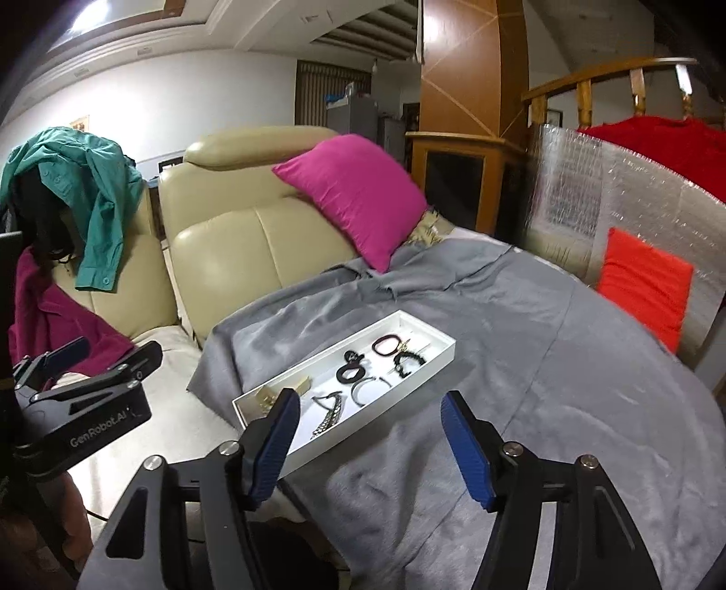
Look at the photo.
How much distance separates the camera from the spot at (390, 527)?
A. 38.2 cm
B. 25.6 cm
B
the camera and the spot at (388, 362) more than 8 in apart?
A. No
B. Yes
B
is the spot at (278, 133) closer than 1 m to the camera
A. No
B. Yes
B
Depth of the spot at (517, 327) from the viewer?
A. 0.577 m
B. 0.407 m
A
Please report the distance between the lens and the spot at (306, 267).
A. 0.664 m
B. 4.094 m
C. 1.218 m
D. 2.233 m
A
